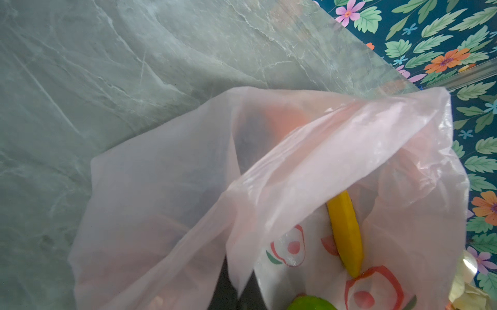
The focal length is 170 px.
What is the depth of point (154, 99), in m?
0.159
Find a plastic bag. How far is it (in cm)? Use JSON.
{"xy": [163, 247], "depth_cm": 13.5}
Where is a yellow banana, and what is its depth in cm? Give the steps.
Pixel: (340, 211)
Edges: (334, 237), (359, 232)
Span in pixels = √((359 - 334)² + (237 - 232)²) = 25 px
Actual span ≈ 3.1 cm
Depth = focal length · actual span / span in pixels = 170 · 3.1 / 25 = 21.1 cm
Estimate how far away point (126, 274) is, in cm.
12.2
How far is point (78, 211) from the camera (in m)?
0.119
